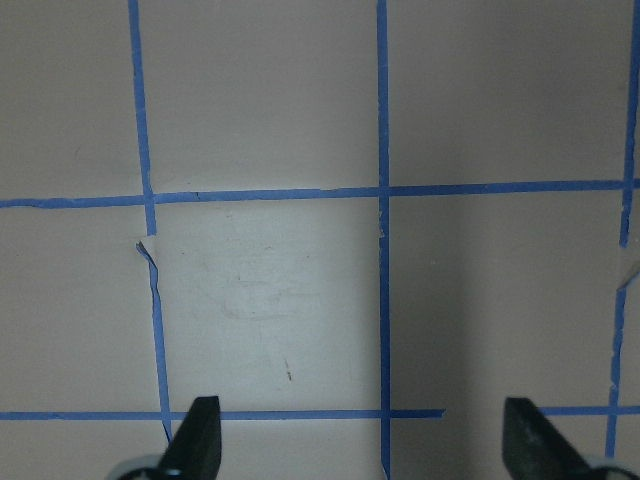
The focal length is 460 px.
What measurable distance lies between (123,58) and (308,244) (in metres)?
0.26

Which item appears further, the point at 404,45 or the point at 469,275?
the point at 469,275

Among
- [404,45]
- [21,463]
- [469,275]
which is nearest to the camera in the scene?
[404,45]

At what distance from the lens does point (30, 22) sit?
0.46m

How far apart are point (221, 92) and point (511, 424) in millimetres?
409

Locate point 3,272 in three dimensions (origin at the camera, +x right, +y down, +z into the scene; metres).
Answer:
(-0.344, 0.036, 0.494)

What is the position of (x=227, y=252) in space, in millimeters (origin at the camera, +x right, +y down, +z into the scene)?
(-101, 14, 482)

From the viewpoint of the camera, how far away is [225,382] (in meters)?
0.50

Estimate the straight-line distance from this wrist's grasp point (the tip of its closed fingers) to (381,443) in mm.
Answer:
388

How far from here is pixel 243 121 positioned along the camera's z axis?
462 millimetres

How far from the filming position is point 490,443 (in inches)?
19.79

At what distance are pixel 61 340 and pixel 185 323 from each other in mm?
139

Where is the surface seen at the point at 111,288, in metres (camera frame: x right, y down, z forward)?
(-0.227, 0.053, 0.492)

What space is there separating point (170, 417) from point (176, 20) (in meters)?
0.42

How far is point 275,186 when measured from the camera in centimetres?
47.0

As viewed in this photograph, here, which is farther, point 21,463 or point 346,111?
point 21,463

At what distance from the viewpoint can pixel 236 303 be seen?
1.608 feet

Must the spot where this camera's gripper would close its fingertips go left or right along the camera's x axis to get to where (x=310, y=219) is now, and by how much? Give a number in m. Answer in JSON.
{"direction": "left", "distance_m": 0.026}

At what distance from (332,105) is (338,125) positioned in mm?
20

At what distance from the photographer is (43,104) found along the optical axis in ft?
1.53

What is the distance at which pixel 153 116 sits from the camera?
465 millimetres

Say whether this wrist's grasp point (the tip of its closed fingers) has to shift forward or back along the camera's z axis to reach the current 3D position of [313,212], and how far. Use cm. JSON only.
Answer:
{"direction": "forward", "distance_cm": 31.3}

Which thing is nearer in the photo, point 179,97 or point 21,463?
point 179,97

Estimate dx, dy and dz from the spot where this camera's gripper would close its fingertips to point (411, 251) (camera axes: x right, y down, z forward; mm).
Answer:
(78, -46, 315)

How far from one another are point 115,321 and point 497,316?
40.6 centimetres

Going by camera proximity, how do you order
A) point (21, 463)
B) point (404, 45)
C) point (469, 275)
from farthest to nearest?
point (21, 463) → point (469, 275) → point (404, 45)

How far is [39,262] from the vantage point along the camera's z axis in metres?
0.49
